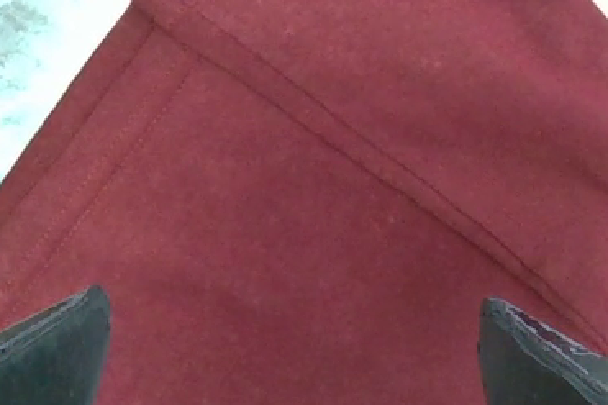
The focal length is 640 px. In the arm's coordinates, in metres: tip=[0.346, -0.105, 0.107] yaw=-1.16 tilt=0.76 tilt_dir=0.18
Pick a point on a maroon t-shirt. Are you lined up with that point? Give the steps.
Maroon t-shirt: at (358, 122)
Going straight down, the gripper lands at: (250, 245)
Gap right in the image ~ 0.040 m
Gap up in the image ~ 0.046 m
Image right, in the arm's axes = (cos(yaw), sin(yaw)) = (cos(-1.16), sin(-1.16)) = (0.399, -0.917)
Image up, in the arm's axes = (-sin(yaw), cos(yaw)) = (0.917, 0.399)
Move = gap right * image right + gap up * image up = 0.040 * (0.399, -0.917) + 0.046 * (0.917, 0.399) = (0.058, -0.018) m
New position = tip + move = (0.346, -0.105) + (0.058, -0.018) = (0.404, -0.123) m
Distance to move = sqrt(0.058**2 + (-0.018)**2) = 0.061 m
Lined up (within 0.02 m)? 0.061 >= 0.02, so no
